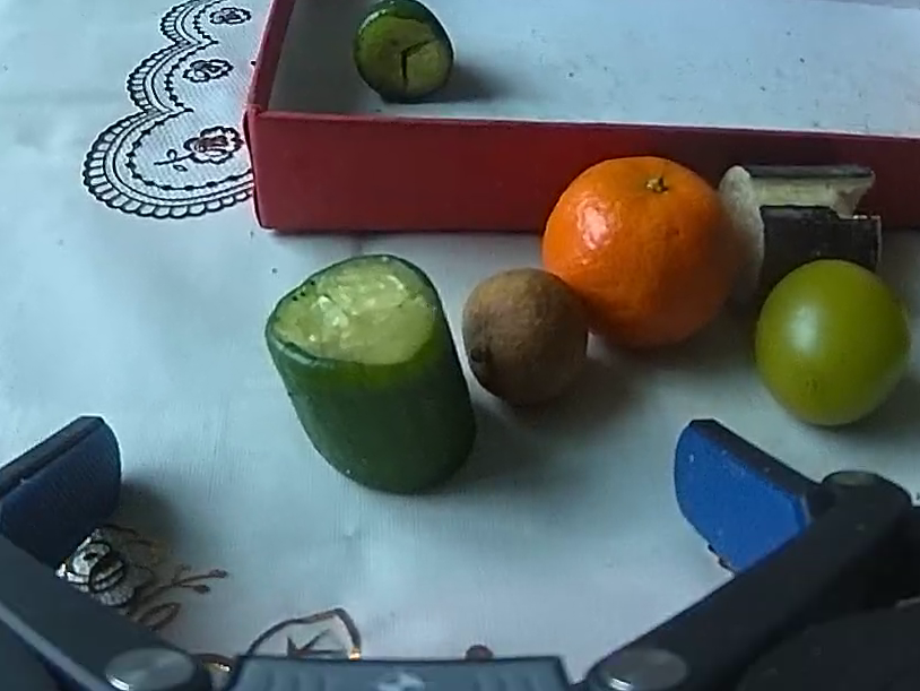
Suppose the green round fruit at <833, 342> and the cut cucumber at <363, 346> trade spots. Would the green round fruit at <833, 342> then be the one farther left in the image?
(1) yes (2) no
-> 1
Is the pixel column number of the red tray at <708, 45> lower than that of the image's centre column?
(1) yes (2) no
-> 2
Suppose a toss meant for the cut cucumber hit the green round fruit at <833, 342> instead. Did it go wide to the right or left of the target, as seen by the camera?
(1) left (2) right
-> 2
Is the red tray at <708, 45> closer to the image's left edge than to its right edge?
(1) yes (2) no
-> 2
